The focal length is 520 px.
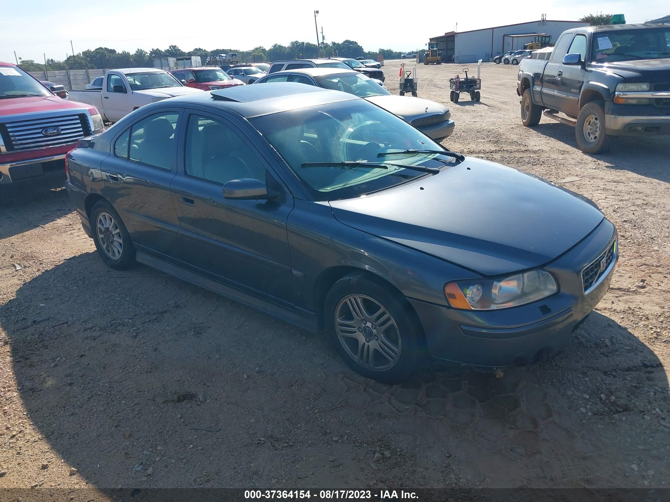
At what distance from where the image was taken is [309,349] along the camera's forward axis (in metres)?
3.79

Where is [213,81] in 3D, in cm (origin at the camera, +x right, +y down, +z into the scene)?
(-447, -625, 1912)

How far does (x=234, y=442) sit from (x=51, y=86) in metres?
16.4

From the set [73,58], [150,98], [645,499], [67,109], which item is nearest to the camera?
[645,499]

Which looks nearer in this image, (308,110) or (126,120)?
(308,110)

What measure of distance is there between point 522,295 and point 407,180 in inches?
48.4

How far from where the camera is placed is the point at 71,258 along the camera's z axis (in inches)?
230

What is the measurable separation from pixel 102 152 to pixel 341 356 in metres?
3.23

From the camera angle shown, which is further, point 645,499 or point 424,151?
point 424,151

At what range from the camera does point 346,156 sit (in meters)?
3.77

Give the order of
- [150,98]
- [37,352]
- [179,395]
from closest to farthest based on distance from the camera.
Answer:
1. [179,395]
2. [37,352]
3. [150,98]

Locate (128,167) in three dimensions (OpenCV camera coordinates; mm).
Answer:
(-1857, -746, 4660)

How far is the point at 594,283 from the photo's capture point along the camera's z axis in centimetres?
311

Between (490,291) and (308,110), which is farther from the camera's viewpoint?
(308,110)

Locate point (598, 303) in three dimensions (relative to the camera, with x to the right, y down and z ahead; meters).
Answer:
(1.67, 0.33, 3.30)

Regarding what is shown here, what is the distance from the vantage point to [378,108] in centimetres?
463

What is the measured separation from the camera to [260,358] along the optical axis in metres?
3.73

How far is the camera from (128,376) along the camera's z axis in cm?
362

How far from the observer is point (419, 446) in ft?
9.25

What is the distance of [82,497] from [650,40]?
10354 mm

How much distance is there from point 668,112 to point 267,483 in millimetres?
8092

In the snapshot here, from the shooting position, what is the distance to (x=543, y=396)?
3.10 metres

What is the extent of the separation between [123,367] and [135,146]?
2044mm
